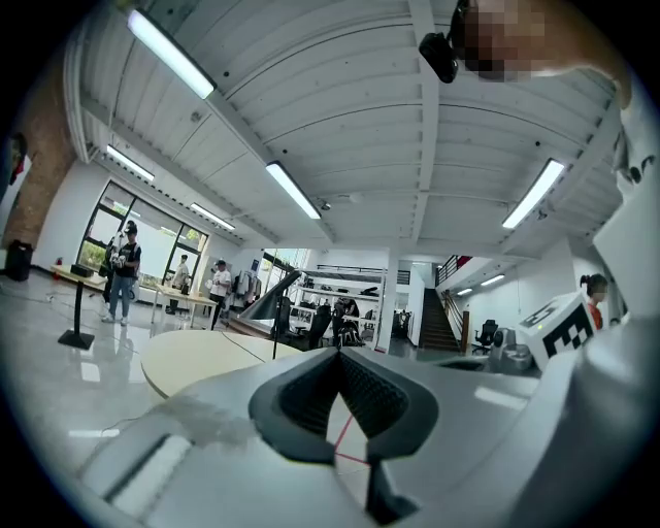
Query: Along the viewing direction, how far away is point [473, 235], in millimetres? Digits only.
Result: 2244
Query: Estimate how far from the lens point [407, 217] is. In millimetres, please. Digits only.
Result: 2300
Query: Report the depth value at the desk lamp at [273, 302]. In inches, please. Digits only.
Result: 22.9
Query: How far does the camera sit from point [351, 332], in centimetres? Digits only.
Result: 182.3
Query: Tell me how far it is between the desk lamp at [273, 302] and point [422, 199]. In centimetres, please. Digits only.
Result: 203.2
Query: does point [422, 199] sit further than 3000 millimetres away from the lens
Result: no
